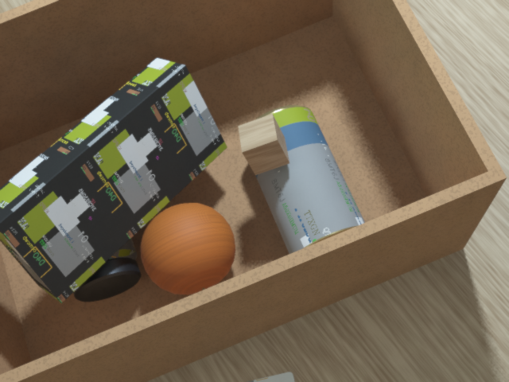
Operator: The can at [307, 184] or pixel [371, 92], farther from camera? Reply in plain English.
Robot: Pixel [371, 92] sits farther back.
Operator: Find the depth of the cube at [263, 144]. Reply in plain English.
Robot: 56.1 cm from the camera.
Operator: distance the can at [307, 184] and pixel [211, 364]
Reply in plain English.
Robot: 17.0 cm or so.
